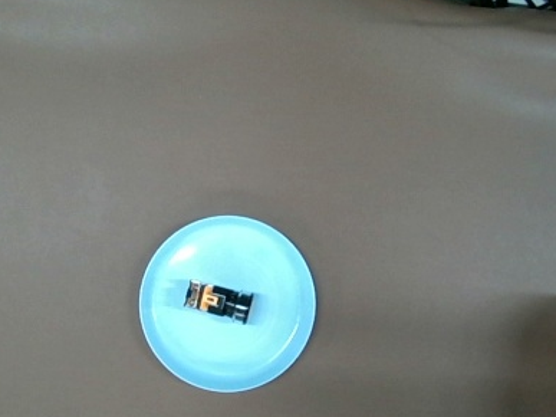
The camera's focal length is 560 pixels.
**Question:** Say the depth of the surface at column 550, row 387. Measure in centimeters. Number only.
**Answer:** 61.8

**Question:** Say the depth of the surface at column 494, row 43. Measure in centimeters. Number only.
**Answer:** 65.6

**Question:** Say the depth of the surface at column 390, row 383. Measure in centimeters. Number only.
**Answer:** 60.3

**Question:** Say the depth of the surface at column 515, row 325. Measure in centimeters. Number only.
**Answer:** 62.2

